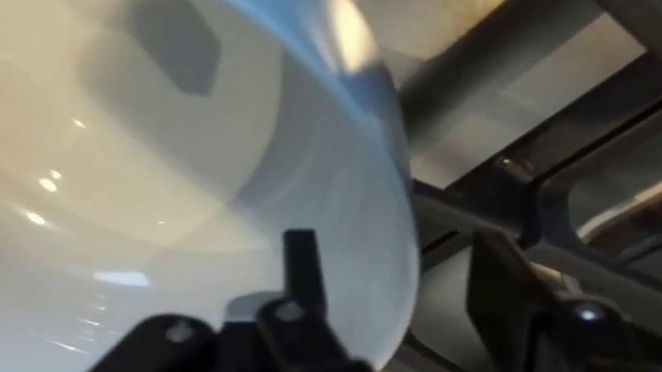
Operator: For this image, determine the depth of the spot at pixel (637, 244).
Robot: 31.4 centimeters
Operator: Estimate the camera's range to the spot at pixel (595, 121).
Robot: 24.4 centimeters
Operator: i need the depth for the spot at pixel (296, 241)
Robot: 15.7 centimeters
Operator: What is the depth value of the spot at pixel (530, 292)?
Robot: 13.9 centimeters
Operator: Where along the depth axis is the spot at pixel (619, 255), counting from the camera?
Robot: 31.7 centimeters
